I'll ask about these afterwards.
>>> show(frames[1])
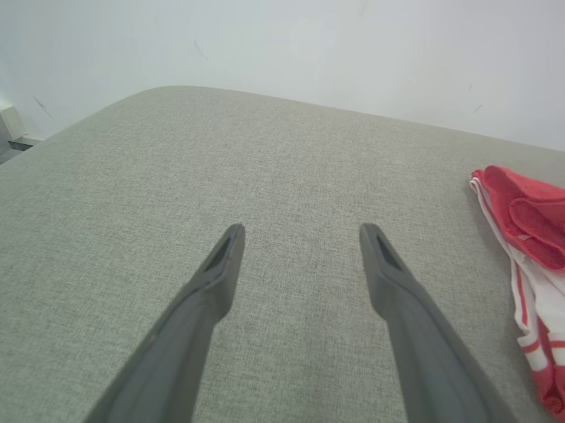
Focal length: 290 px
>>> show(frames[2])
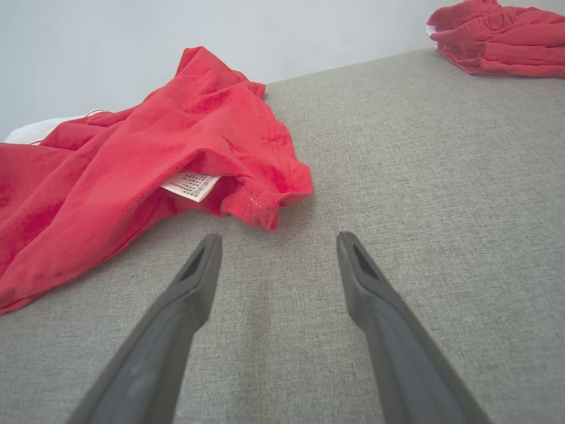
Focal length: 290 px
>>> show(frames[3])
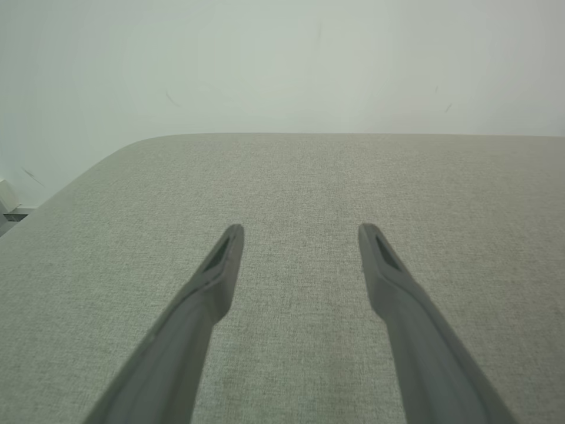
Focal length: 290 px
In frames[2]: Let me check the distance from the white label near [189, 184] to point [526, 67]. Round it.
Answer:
30 centimeters
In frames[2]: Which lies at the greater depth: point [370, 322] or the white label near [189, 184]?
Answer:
the white label near [189, 184]
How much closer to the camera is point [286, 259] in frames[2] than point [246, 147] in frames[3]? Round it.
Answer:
25 centimeters
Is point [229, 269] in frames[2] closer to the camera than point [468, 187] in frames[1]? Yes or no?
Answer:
yes
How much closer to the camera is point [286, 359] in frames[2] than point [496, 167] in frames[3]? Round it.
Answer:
19 centimeters
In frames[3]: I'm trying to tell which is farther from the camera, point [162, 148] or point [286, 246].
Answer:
point [162, 148]
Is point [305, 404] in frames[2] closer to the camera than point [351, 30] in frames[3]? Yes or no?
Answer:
yes
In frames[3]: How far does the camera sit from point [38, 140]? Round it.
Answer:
74 centimeters
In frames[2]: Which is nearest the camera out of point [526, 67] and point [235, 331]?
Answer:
point [235, 331]
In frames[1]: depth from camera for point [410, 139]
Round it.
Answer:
35 centimeters
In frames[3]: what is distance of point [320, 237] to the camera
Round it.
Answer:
24 centimeters
